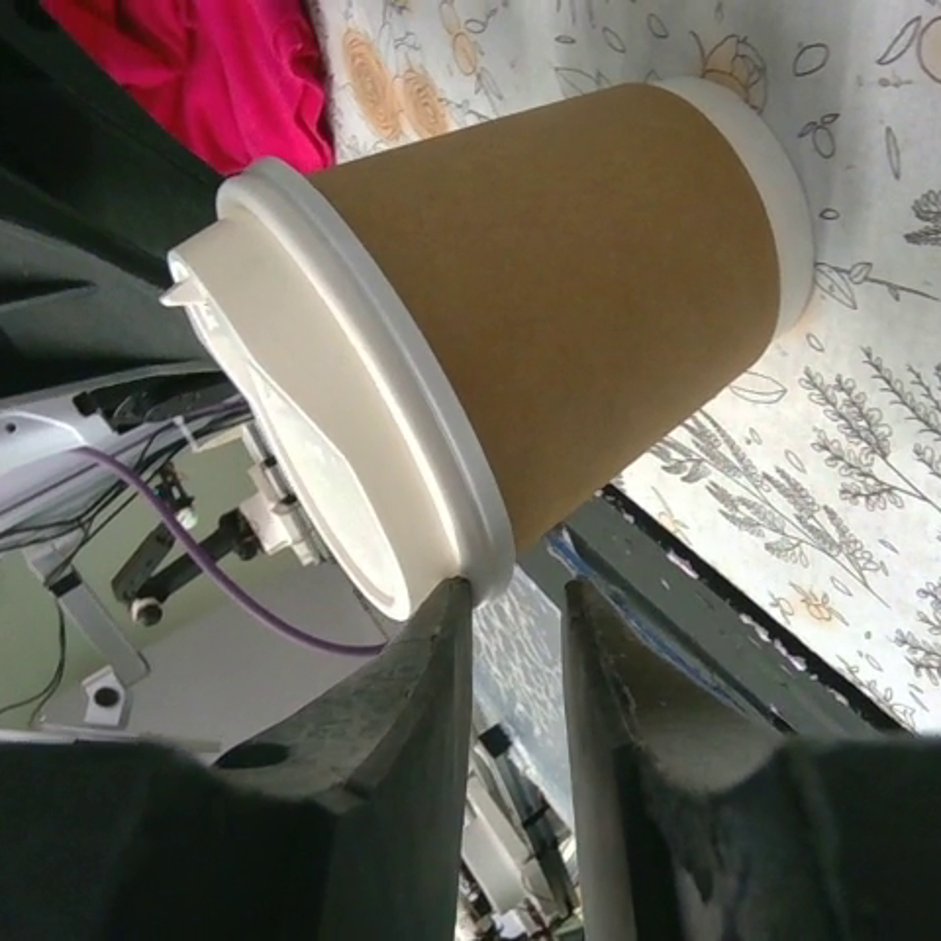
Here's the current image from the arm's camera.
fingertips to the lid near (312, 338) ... 0.06m.
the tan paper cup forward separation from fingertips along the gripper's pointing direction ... 0.02m.
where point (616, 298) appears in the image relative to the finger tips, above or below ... Above.
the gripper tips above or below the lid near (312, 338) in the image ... Below.
